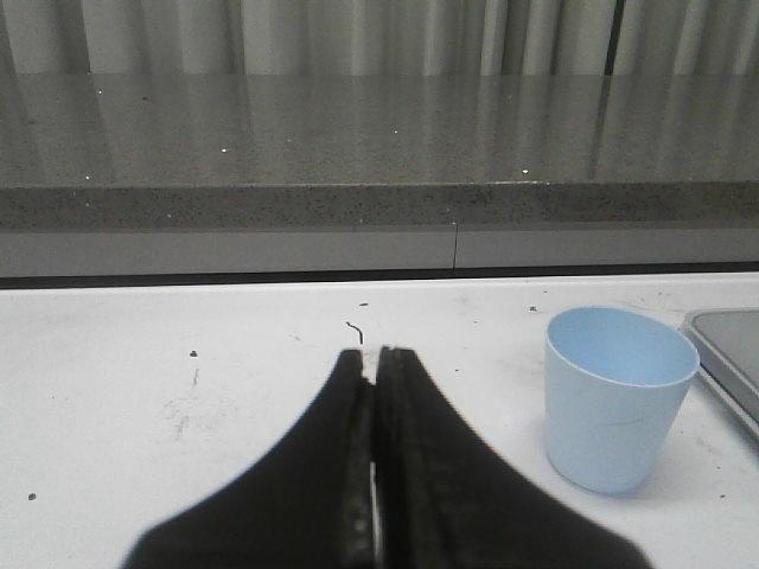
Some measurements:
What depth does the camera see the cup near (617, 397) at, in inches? 11.2 in
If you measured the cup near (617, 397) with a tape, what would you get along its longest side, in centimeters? 10.2 cm
